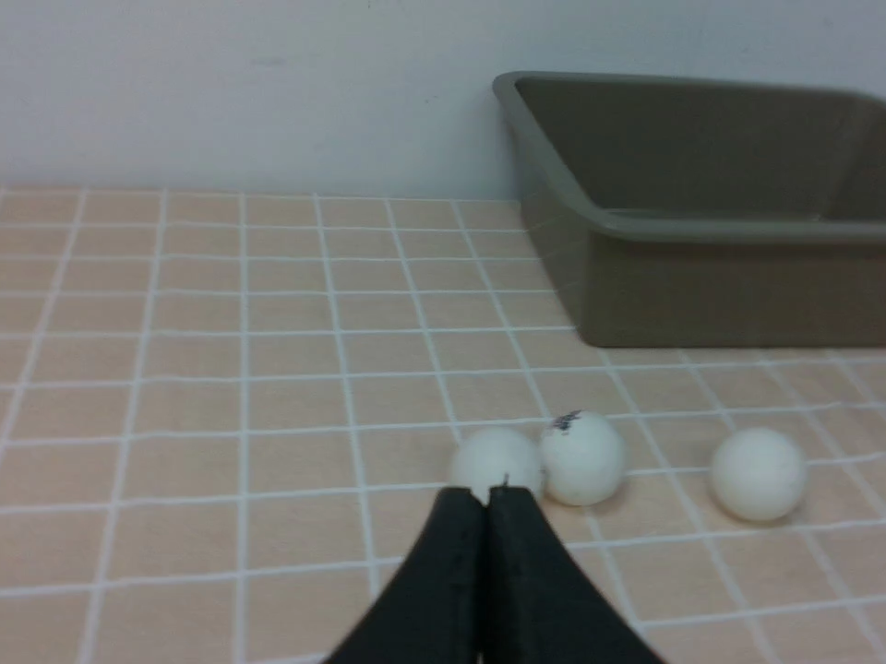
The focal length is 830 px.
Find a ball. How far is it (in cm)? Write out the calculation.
Location: (757, 464)
Endpoints: (713, 459), (804, 490)
Apparent size = √((804 - 713)² + (490 - 459)²) = 96 px
Physical size ≈ 4.0 cm
Distance = focal length × physical size / apparent size = 830 × 4.0 / 96 = 34.6 cm
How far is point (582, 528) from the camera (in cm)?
34.9
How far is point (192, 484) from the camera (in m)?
0.338
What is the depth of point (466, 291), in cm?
49.0
